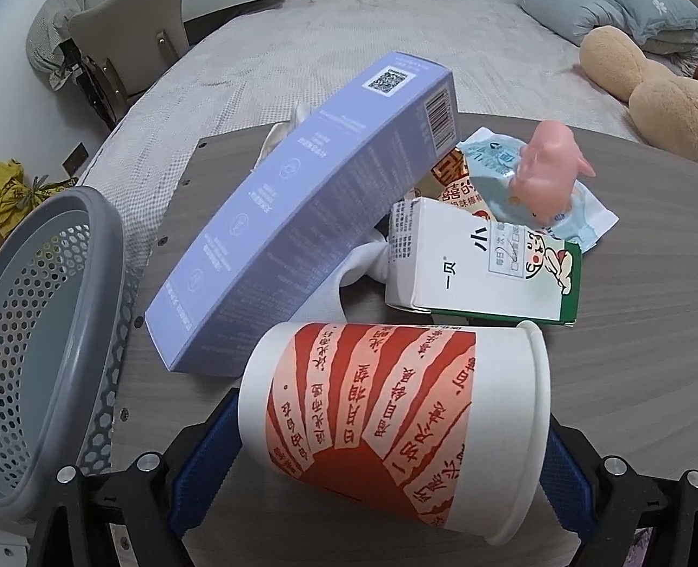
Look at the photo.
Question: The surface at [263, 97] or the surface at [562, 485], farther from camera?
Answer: The surface at [263, 97].

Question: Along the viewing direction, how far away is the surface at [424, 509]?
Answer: Approx. 67 millimetres.

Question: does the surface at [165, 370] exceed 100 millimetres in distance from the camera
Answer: Yes.

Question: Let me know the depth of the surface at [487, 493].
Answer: Approx. 61 millimetres.

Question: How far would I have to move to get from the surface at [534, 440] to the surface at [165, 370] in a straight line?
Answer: Approx. 164 millimetres.

